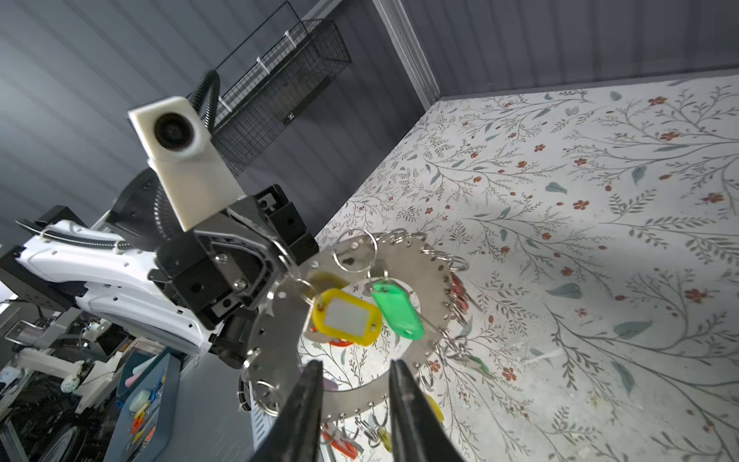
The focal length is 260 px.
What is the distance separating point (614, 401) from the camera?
0.236 m

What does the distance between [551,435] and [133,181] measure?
17.32 inches

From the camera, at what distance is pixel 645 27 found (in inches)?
15.66

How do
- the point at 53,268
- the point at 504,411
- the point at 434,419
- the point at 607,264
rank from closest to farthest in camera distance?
the point at 434,419, the point at 504,411, the point at 607,264, the point at 53,268

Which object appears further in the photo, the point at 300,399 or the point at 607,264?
the point at 607,264

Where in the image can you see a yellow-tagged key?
(346,318)

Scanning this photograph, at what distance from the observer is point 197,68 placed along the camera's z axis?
0.575 meters

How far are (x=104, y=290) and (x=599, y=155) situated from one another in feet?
2.504

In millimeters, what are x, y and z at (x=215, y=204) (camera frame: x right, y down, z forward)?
(-107, -15, 197)

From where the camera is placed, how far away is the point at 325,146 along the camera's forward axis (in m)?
0.767

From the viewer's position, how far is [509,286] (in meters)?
0.349

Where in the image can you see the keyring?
(275, 327)

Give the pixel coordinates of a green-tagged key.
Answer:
(397, 308)

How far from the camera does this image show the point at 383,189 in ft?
2.234

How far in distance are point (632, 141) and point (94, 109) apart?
94.6 cm

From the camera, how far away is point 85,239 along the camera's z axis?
33.5 centimetres

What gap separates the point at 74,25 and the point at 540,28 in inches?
34.84

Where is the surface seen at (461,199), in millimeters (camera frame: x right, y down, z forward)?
(201, -46, 495)

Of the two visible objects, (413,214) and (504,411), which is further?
(413,214)

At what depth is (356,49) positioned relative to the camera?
72.3 centimetres
